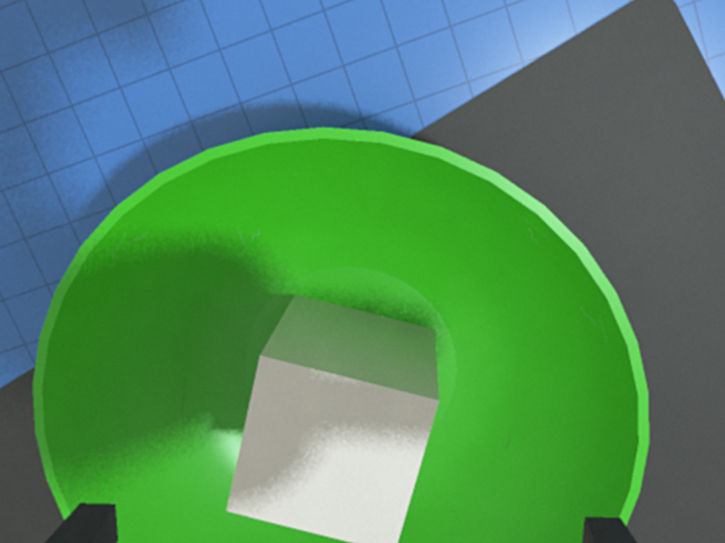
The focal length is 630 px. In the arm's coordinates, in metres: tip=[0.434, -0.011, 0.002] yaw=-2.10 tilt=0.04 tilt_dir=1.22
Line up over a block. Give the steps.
Block: pixel (336, 422)
Spot straight below the gripper: (368, 404)
Error right in the picture ≈ -0.009 m
Error up in the picture ≈ -0.006 m
Picture right, in the arm's axes = (cos(yaw), sin(yaw)) = (cos(-2.10), sin(-2.10)) = (-0.505, -0.863)
Picture up, in the arm's axes = (-sin(yaw), cos(yaw)) = (0.863, -0.505)
Move = error right × picture right + error up × picture up = -0.009 × (-0.505, -0.863) + (-0.006) × (0.863, -0.505) = (-0.001, 0.011) m
Goal = tip + move = (0.434, -0.011) + (-0.001, 0.011) = (0.433, 0.000) m
Length of the move = √((-0.001)² + 0.011²) = 0.011 m
Lined up to begin with (within 0.02 m)? 0.011 < 0.02, so yes
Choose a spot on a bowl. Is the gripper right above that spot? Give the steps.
Bowl: pixel (362, 243)
Spot straight below the gripper: (368, 404)
Error right in the picture ≈ -0.006 m
Error up in the picture ≈ 0.035 m
Picture right, in the arm's axes = (cos(yaw), sin(yaw)) = (cos(-2.10), sin(-2.10)) = (-0.505, -0.863)
Picture up, in the arm's axes = (-sin(yaw), cos(yaw)) = (0.863, -0.505)
Move = error right × picture right + error up × picture up = -0.006 × (-0.505, -0.863) + 0.035 × (0.863, -0.505) = (0.033, -0.012) m
Goal = tip + move = (0.434, -0.011) + (0.033, -0.012) = (0.467, -0.023) m
Length of the move = √(0.033² + (-0.012)²) = 0.035 m
Lined up (within 0.02 m)? 0.035 ≥ 0.02, so no
